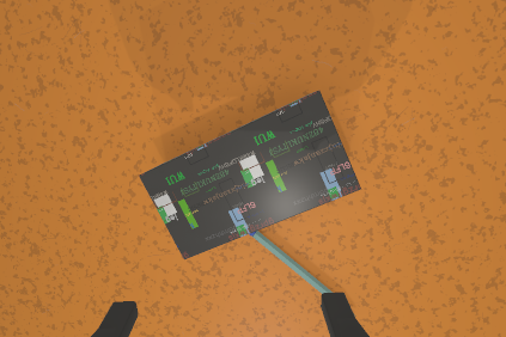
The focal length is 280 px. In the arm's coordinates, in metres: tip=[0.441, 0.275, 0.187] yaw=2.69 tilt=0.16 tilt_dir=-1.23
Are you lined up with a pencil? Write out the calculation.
Pencil: pixel (290, 262)
Where the gripper would land: (254, 205)
Error right in the picture ≈ 0.028 m
Error up in the picture ≈ -0.076 m
Picture right, in the arm's axes = (cos(yaw), sin(yaw)) = (cos(2.69), sin(2.69)) = (-0.900, 0.436)
Picture up, in the arm's axes = (-sin(yaw), cos(yaw)) = (-0.436, -0.900)
Move = error right × picture right + error up × picture up = 0.028 × (-0.900, 0.436) + (-0.076) × (-0.436, -0.900) = (0.008, 0.081) m
New position = tip + move = (0.441, 0.275) + (0.008, 0.081) = (0.449, 0.356) m
Distance to move = √(0.008² + 0.081²) = 0.081 m
Lined up (within 0.02 m)? 0.081 ≥ 0.02, so no
